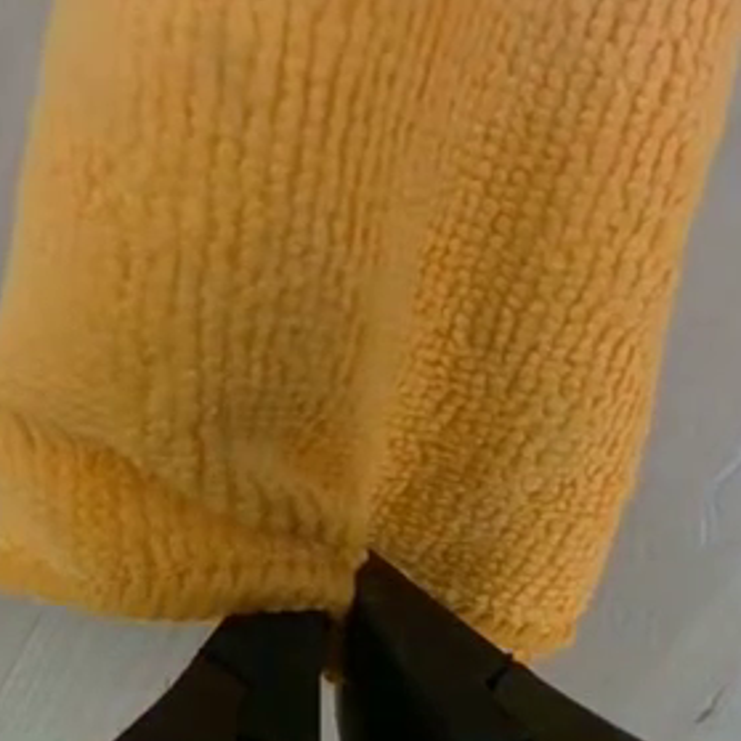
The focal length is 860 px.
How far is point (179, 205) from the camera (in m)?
0.085
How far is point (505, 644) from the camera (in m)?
0.107
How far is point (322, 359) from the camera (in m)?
0.092
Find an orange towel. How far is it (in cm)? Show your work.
Pixel: (317, 365)
Edges: (13, 251), (668, 315)
Size in pixels = √((668 - 13)² + (315 - 251)²) = 658 px
Physical size ≈ 7.5 cm
Distance = focal length · physical size / size in pixels = 860 · 7.5 / 658 = 9.8 cm
